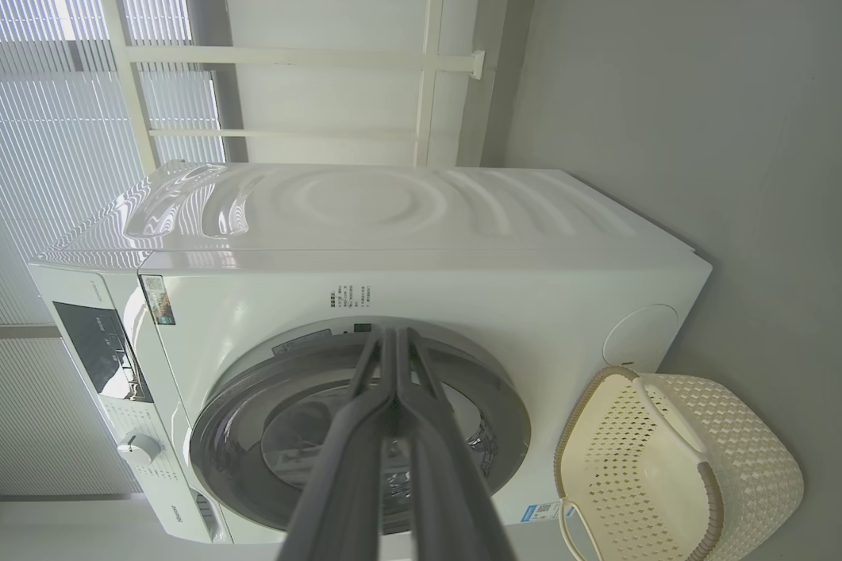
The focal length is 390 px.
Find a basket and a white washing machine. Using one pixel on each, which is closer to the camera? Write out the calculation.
Basket: pixel (679, 480), depth ≈ 56.8 cm
White washing machine: pixel (221, 288), depth ≈ 43.2 cm
Comparison: 43.2 < 56.8
Answer: white washing machine
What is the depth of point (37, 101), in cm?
117.7
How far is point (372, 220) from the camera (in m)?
0.56
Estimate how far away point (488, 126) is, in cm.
116.1
